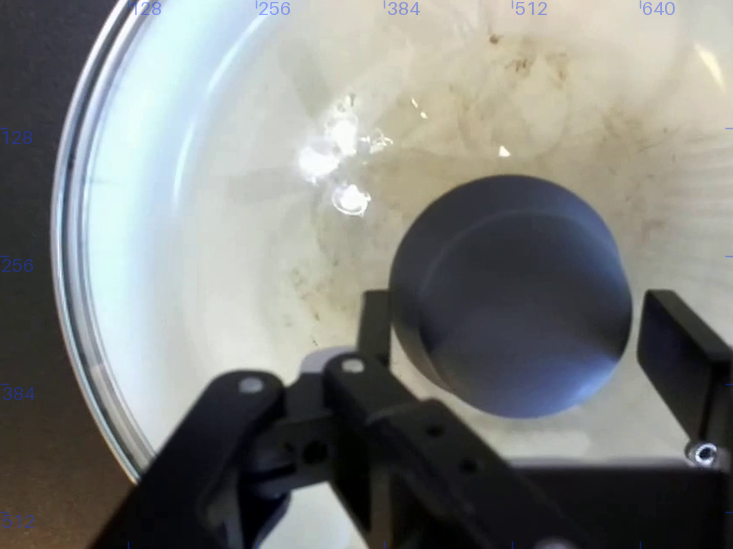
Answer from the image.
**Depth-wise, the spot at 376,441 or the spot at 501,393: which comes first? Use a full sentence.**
In the depth comparison of the spot at 376,441 and the spot at 501,393, the closer one is the spot at 376,441.

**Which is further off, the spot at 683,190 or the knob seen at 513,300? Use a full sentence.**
Of the spot at 683,190 and the knob seen at 513,300, the camera is farther from the spot at 683,190.

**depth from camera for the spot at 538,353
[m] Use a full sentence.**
The camera is separated from the spot at 538,353 by 0.159 metres.

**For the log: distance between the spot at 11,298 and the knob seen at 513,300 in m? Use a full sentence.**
The segment joining the spot at 11,298 and the knob seen at 513,300 has a length of 0.222 metres.

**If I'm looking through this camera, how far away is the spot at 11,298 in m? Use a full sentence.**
The camera is separated from the spot at 11,298 by 0.277 metres.

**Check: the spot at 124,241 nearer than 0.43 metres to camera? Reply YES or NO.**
YES

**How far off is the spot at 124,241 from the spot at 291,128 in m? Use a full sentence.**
The spot at 291,128 and the spot at 124,241 are 0.074 metres apart.

